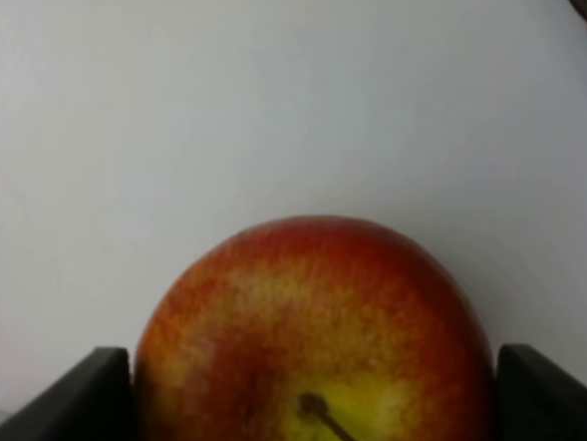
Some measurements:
Query: Which one is farther, camera-wise: the point at (583, 62) or the point at (189, 316)?
Result: the point at (583, 62)
Query: What's the distance between the point at (583, 62) and the point at (22, 148)? Measure in inches. Roughly is fine.
Result: ~7 inches
Query: How far away does the point at (22, 148) sit from the point where this was shot? Measure in inches. Roughly is fine.
Result: ~7 inches
Query: Distance of the point at (62, 314) from camera < 10 inches?
Result: yes
